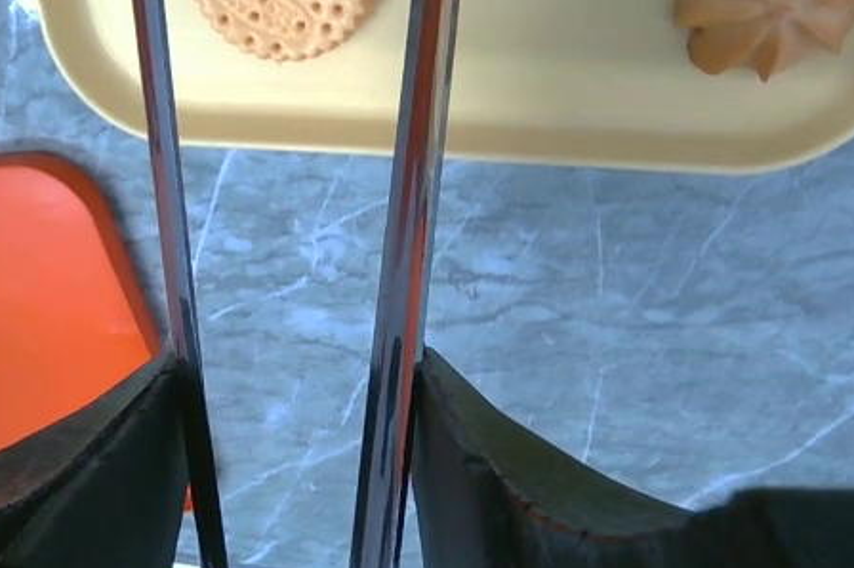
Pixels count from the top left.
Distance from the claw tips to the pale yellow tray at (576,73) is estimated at 11.3 cm.
